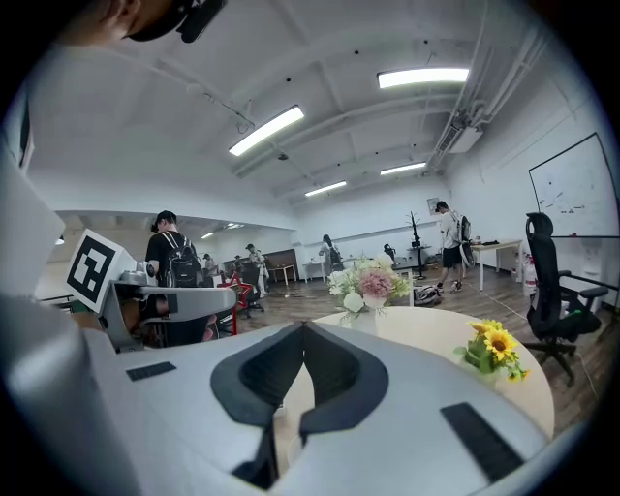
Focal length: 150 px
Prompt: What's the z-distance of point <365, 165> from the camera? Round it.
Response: Roughly 340 centimetres.

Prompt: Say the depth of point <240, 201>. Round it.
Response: Roughly 343 centimetres.

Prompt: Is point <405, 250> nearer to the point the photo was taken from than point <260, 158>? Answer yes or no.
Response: No.

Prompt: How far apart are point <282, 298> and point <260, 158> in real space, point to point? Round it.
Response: Roughly 343 centimetres.

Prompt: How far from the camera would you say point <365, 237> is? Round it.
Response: Roughly 448 centimetres.

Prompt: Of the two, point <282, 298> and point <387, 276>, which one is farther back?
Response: Point <282, 298>.

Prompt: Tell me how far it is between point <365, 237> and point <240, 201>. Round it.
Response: Roughly 381 centimetres.

